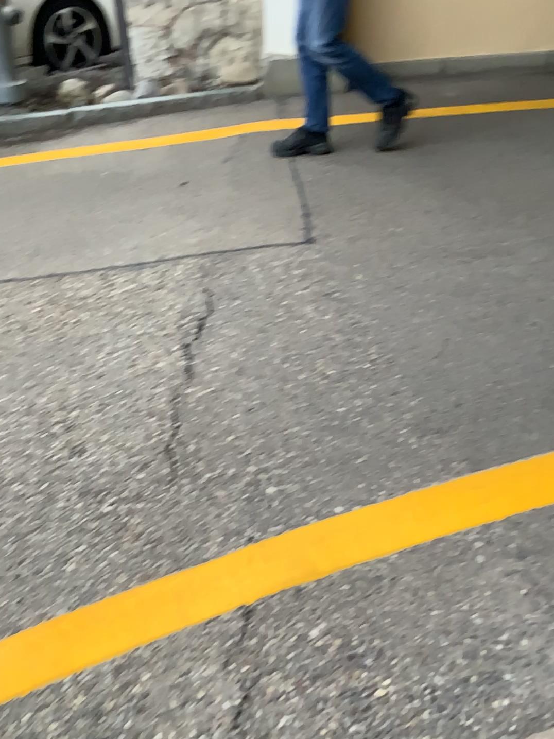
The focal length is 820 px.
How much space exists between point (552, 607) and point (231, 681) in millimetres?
639

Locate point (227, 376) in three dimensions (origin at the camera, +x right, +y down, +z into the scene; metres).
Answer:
(-0.14, 0.02, 2.39)

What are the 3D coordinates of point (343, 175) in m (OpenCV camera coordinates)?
(0.30, -0.89, 3.78)

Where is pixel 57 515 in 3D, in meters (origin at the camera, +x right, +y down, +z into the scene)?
(-0.53, 0.35, 1.96)

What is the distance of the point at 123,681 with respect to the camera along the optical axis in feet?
5.03

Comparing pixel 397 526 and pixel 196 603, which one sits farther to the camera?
pixel 397 526

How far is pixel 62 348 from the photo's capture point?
8.66 ft

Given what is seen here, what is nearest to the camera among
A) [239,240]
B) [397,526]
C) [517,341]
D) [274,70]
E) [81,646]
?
[81,646]

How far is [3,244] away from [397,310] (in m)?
1.83

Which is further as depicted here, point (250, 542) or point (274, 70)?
point (274, 70)

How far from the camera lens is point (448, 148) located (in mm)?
4039

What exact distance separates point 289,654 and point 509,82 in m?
4.36

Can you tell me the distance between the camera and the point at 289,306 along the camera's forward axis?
8.94 ft

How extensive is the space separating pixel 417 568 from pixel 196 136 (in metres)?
3.43

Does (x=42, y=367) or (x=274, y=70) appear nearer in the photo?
(x=42, y=367)

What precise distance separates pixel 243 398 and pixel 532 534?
34.3 inches

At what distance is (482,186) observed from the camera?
140 inches

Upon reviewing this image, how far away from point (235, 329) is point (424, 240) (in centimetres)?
91

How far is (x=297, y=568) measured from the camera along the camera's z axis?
5.71 feet

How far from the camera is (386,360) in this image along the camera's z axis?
7.88 feet

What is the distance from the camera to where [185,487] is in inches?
78.8

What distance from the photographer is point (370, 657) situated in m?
1.53

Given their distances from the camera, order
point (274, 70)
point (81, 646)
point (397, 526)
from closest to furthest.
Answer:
point (81, 646) < point (397, 526) < point (274, 70)
